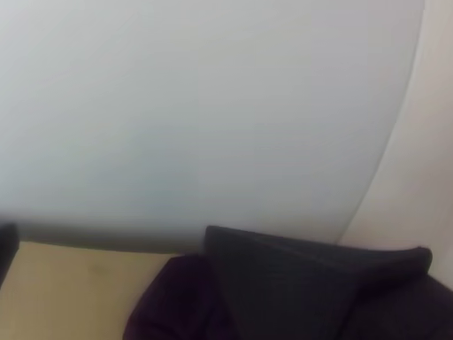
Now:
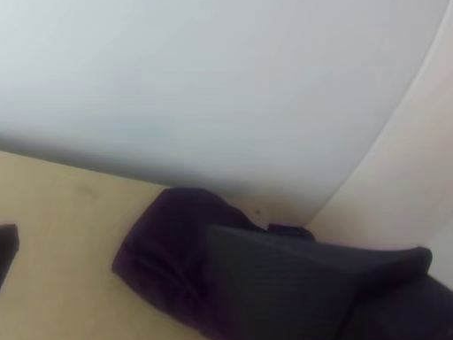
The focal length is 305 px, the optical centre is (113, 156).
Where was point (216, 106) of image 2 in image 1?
[211, 169]
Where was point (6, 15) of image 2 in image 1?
[0, 112]
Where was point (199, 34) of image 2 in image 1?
[181, 104]
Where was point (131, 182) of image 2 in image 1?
[138, 256]
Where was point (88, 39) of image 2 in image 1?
[78, 126]
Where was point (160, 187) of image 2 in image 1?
[166, 256]
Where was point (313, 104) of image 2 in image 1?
[308, 145]
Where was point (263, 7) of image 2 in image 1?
[238, 64]
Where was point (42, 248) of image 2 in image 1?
[56, 326]
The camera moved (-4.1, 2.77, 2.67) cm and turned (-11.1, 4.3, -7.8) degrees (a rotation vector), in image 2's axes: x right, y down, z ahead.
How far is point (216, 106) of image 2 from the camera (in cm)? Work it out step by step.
Match in image 1: (211, 169)
Lens distortion: too large to triangulate
Depth ≈ 50.2 cm
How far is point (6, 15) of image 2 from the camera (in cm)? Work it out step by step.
Match in image 1: (0, 112)
Lens distortion: too large to triangulate
Depth ≈ 41.6 cm
